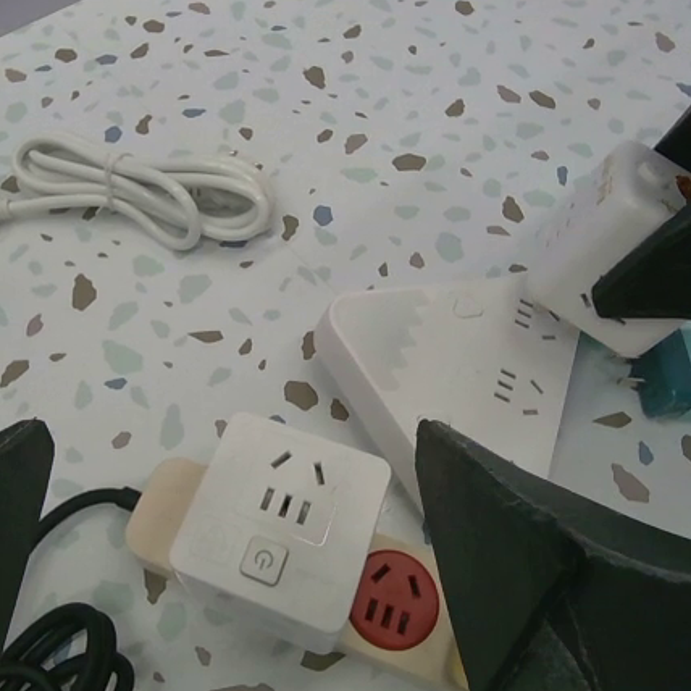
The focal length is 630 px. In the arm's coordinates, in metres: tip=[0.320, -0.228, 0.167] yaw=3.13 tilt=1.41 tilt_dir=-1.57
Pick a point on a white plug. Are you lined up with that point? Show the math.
White plug: at (272, 546)
Where the gripper would land, going straight down: (251, 513)
Offset right in the image ≈ 0.007 m
Offset up in the image ≈ -0.011 m
Image right, in the arm's axes = (cos(yaw), sin(yaw)) = (cos(3.13), sin(3.13)) = (-1.000, 0.012)
Image up, in the arm's axes = (-sin(yaw), cos(yaw)) = (-0.012, -1.000)
Move = offset right * image right + offset up * image up = 0.007 * (-1.000, 0.012) + (-0.011) * (-0.012, -1.000) = (-0.007, 0.011) m
Target = tip + move = (0.320, -0.228) + (-0.007, 0.011) = (0.313, -0.217) m
Distance to move = sqrt((-0.007)^2 + 0.011^2) = 0.013 m
Lined up (within 0.02 m)? 0.013 < 0.02, so yes
